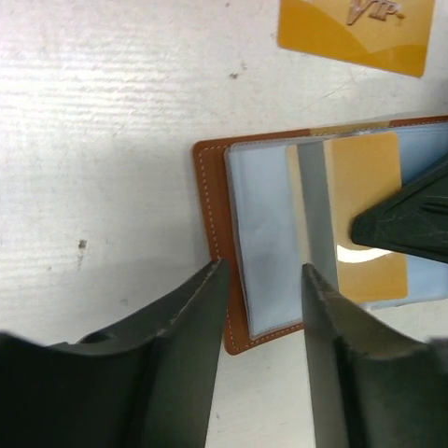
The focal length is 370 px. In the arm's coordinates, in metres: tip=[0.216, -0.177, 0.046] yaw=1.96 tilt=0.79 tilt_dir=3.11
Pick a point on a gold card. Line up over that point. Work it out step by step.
Gold card: pixel (373, 33)
Spot straight below the gripper: (240, 252)
Error right in the picture: about 0.069 m
Error up in the picture: about 0.107 m
Picture right, in the arm's axes = (cos(yaw), sin(yaw)) = (cos(1.96), sin(1.96)) = (-0.379, 0.925)
Picture up, in the arm's axes = (-sin(yaw), cos(yaw)) = (-0.925, -0.379)
Move = error right * picture right + error up * picture up = 0.069 * (-0.379, 0.925) + 0.107 * (-0.925, -0.379) = (-0.125, 0.023) m
Target = tip + move = (0.216, -0.177) + (-0.125, 0.023) = (0.091, -0.154) m
Distance to move = sqrt((-0.125)^2 + 0.023^2) = 0.127 m
Lined up before moving (within 0.02 m)? 0.127 >= 0.02, so no
